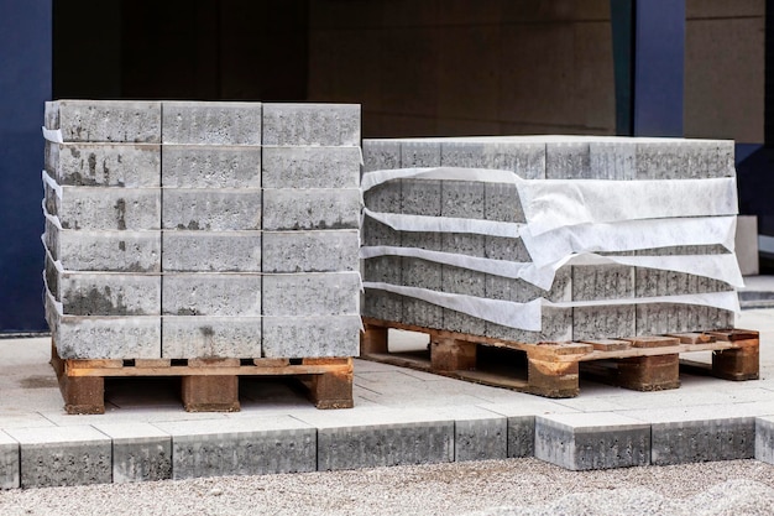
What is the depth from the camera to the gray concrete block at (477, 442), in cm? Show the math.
Edges: (454, 439), (507, 439)
True size across the view ≈ 24.4 cm
Apparent size = 507 - 454 = 53 px
Focal length ≈ 2080 px
Distance from the camera = focal length × true size / apparent size = 2080 × 24.4 / 53 = 957.6 cm
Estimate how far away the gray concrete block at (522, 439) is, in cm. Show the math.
Edges: (520, 416), (520, 457)
True size across the view ≈ 19.6 cm
Apparent size = 457 - 416 = 41 px
Distance from the camera = focal length × true size / apparent size = 2080 × 19.6 / 41 = 994.3 cm
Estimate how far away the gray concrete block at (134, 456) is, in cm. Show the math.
Edges: (96, 426), (170, 476)
True size across the view ≈ 38.8 cm
Apparent size = √((170 - 96)² + (476 - 426)²) = 89 px
Distance from the camera = focal length × true size / apparent size = 2080 × 38.8 / 89 = 906.8 cm
